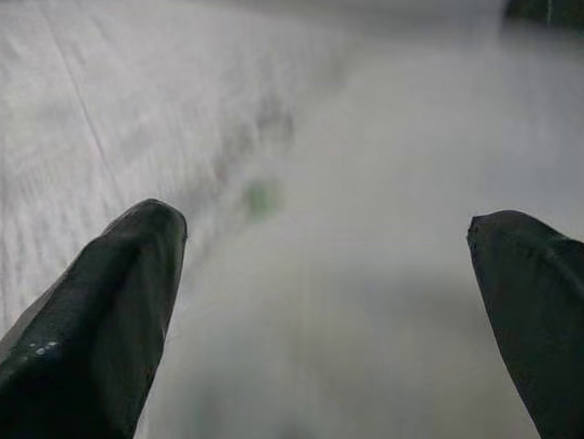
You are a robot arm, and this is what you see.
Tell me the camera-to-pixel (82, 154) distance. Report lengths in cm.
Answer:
48.7
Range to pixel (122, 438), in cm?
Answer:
7.2
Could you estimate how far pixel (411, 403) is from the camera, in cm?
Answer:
14.0
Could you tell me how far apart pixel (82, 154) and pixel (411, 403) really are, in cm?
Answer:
45.9
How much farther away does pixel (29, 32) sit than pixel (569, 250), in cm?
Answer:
76.4
